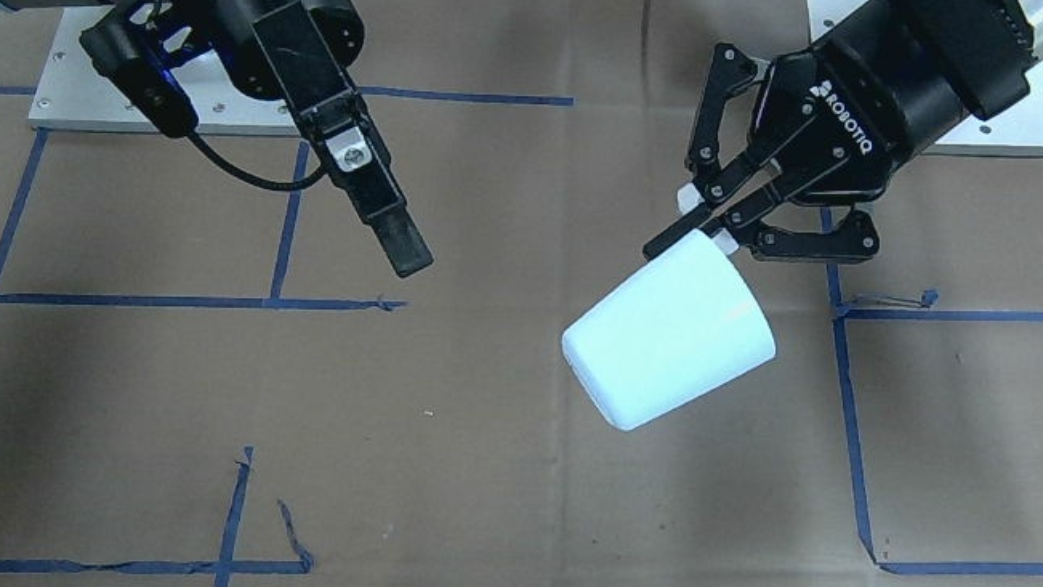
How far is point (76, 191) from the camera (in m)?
1.01
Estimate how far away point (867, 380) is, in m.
0.95
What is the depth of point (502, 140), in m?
1.06
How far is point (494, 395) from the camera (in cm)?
92.7
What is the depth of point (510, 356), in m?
0.94
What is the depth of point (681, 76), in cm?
110.8
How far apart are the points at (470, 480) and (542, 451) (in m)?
0.06
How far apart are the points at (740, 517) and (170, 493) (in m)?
0.45
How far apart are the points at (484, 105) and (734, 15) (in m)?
0.27
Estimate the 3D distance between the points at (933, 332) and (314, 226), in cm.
56.0
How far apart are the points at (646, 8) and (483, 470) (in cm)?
54.0
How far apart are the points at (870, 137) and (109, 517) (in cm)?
64.9
